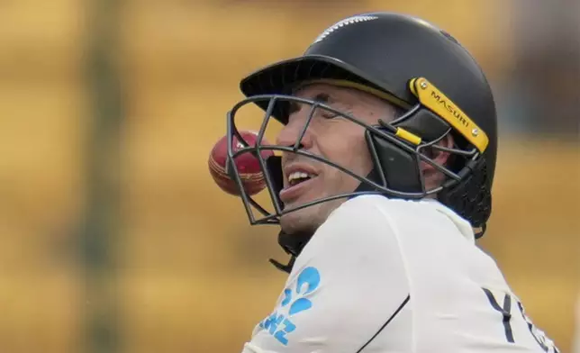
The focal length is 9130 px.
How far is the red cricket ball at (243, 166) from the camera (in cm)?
1001.3
